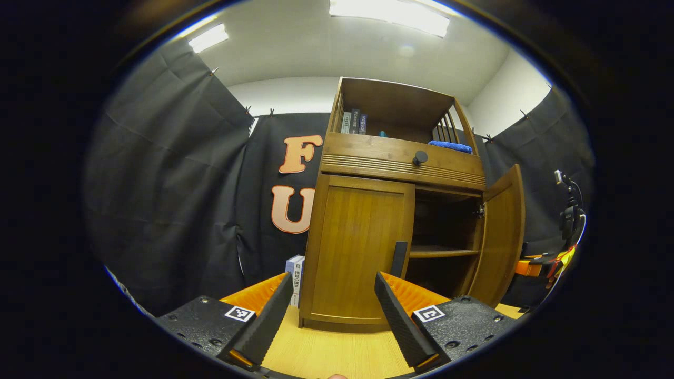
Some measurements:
Tell me how far into the scene the spot at pixel (337, 111) sits, measured from the camera. 632 millimeters
Is the spot at pixel (196, 162) further back in the scene than the cabinet at (400, 158)? yes
Pick the farther one: the spot at pixel (266, 187) or the spot at pixel (408, 156). the spot at pixel (266, 187)
What distance is the spot at pixel (356, 168) from the camera at? 468 millimeters
The spot at pixel (251, 303) and the spot at pixel (274, 263): which one is nearer to the camera? the spot at pixel (251, 303)
